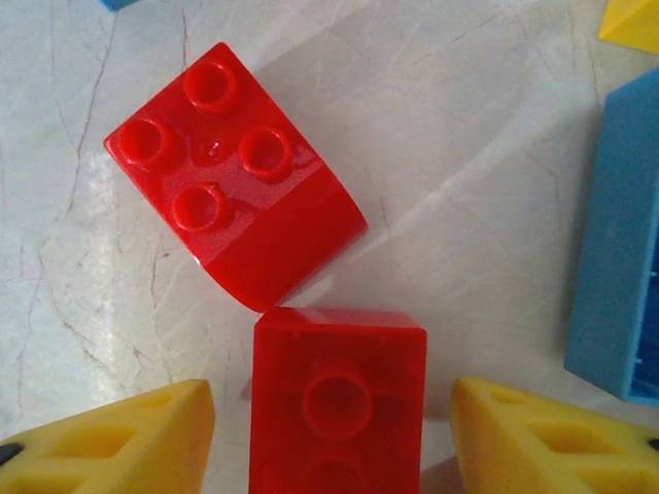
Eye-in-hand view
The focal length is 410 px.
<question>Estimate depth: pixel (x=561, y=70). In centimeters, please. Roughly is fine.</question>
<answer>Pixel (x=561, y=70) sits about 10 cm away.</answer>
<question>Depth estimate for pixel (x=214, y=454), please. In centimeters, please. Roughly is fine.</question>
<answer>10 cm from the camera.</answer>
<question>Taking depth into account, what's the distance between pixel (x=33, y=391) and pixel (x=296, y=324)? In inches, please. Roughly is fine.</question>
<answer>Estimated: 3 in.</answer>
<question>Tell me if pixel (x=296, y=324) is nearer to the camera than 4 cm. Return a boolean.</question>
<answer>False</answer>
